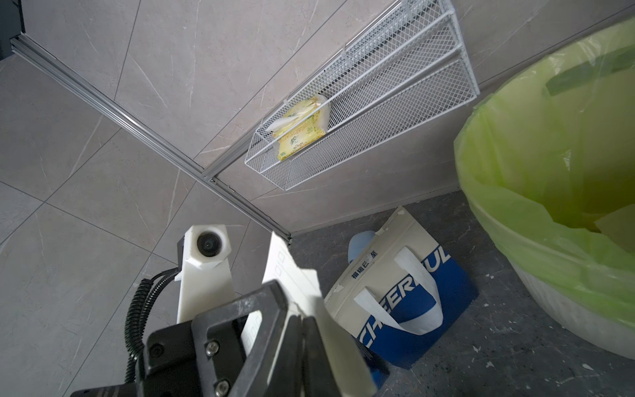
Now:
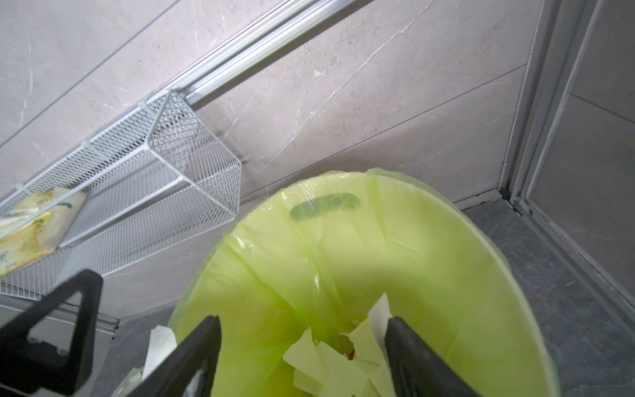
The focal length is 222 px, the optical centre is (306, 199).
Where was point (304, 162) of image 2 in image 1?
[532, 49]
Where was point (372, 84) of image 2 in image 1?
out of view
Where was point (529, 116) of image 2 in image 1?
out of view
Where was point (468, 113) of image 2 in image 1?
out of view
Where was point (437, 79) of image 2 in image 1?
out of view
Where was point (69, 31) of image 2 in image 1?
out of view
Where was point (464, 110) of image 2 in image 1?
out of view
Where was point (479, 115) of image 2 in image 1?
out of view
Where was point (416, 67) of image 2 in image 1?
out of view
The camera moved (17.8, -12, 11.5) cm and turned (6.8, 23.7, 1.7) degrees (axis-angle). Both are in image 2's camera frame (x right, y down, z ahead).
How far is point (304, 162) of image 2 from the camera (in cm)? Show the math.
Match in image 1: (532, 49)
Lens distortion: small, but non-square pixels can throw off triangulation
Depth by eye ≈ 37.0 cm
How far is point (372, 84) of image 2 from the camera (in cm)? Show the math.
Match in image 1: out of view, so can't triangulate
Depth by eye ≈ 29.4 cm
